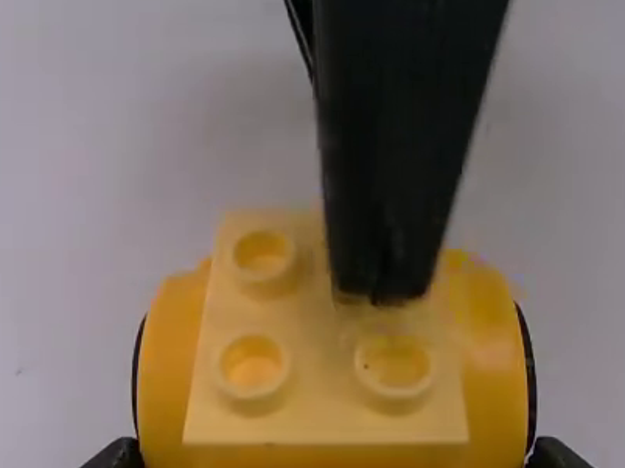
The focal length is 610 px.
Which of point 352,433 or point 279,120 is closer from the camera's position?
point 352,433

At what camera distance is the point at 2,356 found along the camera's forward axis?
0.127 meters

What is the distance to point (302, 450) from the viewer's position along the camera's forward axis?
6.8 cm

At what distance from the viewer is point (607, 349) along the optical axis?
0.115 meters

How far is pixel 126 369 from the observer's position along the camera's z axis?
0.122 m

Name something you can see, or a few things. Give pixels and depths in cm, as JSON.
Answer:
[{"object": "studs", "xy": [254, 367], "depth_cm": 7.6}]

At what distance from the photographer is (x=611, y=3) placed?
0.185 metres

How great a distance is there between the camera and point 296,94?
0.171 m

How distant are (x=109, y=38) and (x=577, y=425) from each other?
0.572 feet

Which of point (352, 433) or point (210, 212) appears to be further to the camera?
point (210, 212)

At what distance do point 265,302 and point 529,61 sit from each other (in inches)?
5.00

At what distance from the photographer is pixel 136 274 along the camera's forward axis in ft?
0.450

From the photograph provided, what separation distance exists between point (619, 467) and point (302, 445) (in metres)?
0.066

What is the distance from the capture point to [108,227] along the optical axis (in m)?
0.147

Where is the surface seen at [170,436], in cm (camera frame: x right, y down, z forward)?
(-2.0, 2.8, 8.4)

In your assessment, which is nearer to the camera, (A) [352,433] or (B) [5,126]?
(A) [352,433]

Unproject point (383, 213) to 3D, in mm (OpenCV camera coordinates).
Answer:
(7, -2, 62)
